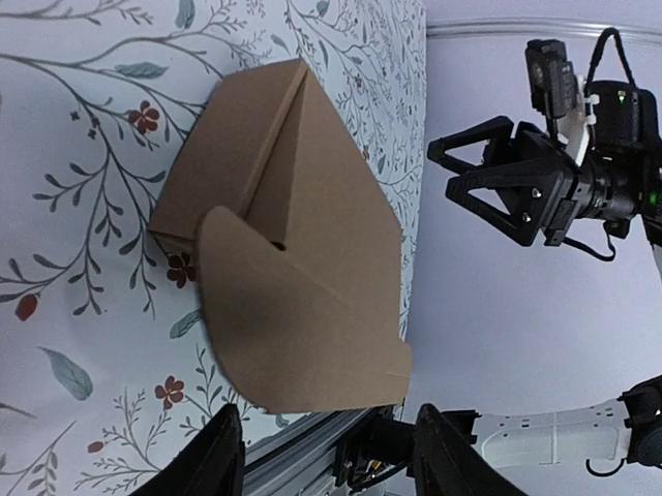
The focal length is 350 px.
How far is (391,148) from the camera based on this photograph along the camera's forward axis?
0.43 metres

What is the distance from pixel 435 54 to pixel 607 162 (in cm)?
56.8

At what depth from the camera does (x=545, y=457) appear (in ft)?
0.97

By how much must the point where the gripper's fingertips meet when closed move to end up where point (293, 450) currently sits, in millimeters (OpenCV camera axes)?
(-31, 130, 179)

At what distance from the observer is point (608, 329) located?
0.48 meters

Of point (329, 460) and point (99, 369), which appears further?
point (329, 460)

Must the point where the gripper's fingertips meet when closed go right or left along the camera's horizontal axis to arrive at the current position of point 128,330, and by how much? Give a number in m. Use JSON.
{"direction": "left", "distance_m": 0.088}

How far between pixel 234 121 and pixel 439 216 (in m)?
0.56

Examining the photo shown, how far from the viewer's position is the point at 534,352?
0.54 metres

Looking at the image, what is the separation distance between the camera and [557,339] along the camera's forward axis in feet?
1.71

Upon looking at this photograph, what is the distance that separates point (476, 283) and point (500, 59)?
47.3 centimetres

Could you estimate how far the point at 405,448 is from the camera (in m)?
0.38

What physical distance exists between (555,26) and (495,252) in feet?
1.69

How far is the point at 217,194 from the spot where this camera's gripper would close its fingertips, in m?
0.09

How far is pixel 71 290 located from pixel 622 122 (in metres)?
0.38

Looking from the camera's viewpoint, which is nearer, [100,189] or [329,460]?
[100,189]

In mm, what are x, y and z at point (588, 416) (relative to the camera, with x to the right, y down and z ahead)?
(295, 199, 291)

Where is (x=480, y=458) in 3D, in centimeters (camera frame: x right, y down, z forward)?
(3.4, 4.8, 6.3)

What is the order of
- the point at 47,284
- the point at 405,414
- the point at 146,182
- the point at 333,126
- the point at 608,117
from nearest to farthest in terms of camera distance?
the point at 47,284
the point at 146,182
the point at 333,126
the point at 608,117
the point at 405,414

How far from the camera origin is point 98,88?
11.1cm

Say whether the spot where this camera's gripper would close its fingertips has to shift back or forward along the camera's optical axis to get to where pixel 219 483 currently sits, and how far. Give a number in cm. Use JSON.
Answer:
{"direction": "back", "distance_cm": 2.0}

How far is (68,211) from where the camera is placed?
10.7cm

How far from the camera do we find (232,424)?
0.08 metres

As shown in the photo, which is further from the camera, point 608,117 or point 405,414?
point 405,414

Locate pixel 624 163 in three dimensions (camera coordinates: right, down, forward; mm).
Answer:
(266, -70, 234)

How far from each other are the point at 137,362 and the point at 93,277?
0.04 meters

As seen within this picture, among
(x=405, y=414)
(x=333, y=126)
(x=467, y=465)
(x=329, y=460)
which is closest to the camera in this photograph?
(x=467, y=465)
